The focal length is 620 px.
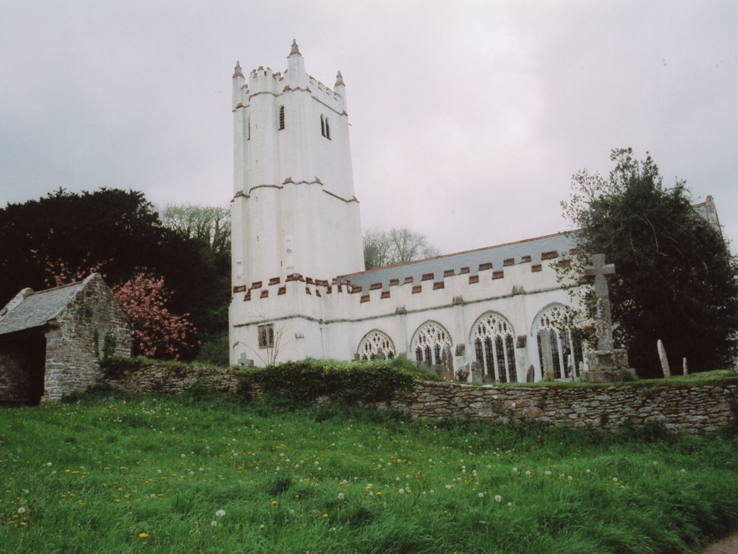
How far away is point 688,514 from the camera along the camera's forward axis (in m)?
7.03

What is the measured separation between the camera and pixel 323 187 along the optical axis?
35592mm

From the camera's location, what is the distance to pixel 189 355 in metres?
30.3

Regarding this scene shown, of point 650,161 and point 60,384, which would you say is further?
point 650,161

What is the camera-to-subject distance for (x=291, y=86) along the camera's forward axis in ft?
119

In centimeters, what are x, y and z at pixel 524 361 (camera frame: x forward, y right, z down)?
(2382, 599, 326)

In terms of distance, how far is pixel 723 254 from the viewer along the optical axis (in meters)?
17.7

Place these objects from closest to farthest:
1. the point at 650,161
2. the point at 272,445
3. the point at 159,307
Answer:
the point at 272,445, the point at 650,161, the point at 159,307

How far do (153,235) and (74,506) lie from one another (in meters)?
26.5

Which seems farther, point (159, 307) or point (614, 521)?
point (159, 307)

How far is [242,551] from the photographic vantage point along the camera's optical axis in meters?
4.71

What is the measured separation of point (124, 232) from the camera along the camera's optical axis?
29494mm

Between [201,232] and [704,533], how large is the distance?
42.7 m

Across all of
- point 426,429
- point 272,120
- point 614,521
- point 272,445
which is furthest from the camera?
point 272,120

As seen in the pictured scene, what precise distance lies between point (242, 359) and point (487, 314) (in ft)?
33.4

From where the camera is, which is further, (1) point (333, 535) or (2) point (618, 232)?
(2) point (618, 232)

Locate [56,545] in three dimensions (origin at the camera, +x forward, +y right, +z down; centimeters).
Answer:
(467, -237, 203)

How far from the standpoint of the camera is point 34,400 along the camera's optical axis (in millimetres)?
16933

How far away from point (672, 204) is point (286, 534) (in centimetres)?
1659

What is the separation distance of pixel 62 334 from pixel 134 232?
1533 cm

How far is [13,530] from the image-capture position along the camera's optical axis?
15.9 ft

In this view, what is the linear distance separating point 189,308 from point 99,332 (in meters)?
14.3

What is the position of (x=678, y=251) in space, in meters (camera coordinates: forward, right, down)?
(17.43, 8.73, -0.72)
